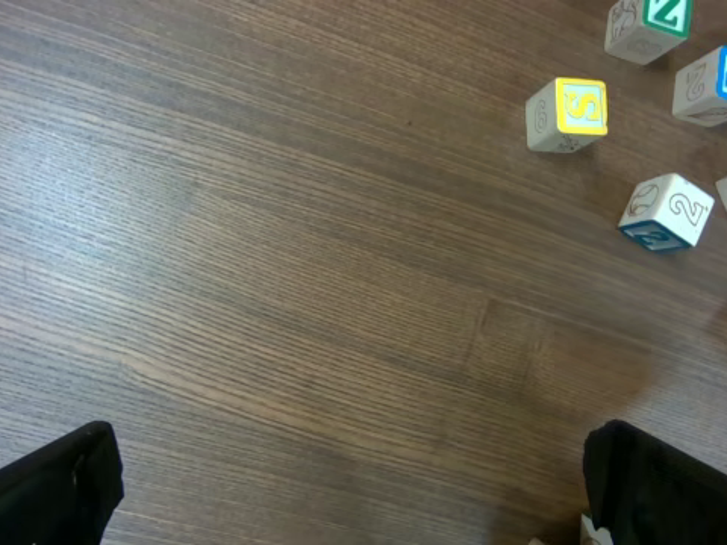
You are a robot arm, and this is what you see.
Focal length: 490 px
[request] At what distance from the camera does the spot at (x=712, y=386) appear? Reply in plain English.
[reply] Around 29.1 centimeters.
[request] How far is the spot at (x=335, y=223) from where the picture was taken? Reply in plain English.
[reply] About 25.6 centimeters.
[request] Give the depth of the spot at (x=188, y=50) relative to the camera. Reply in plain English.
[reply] Roughly 25.0 centimeters from the viewpoint.
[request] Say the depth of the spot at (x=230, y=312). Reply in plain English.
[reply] 24.2 centimeters, roughly.
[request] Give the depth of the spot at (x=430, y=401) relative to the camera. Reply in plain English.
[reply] Roughly 25.7 centimeters from the viewpoint.
